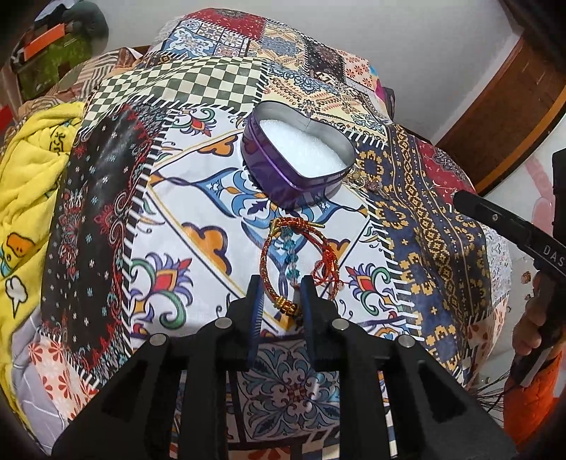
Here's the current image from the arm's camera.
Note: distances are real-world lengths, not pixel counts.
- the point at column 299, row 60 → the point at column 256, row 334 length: 0.638 m
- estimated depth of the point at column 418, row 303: 0.140 m
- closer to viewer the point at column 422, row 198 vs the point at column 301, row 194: the point at column 301, row 194
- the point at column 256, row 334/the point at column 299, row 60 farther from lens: the point at column 299, row 60
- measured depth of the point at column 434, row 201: 0.245 m
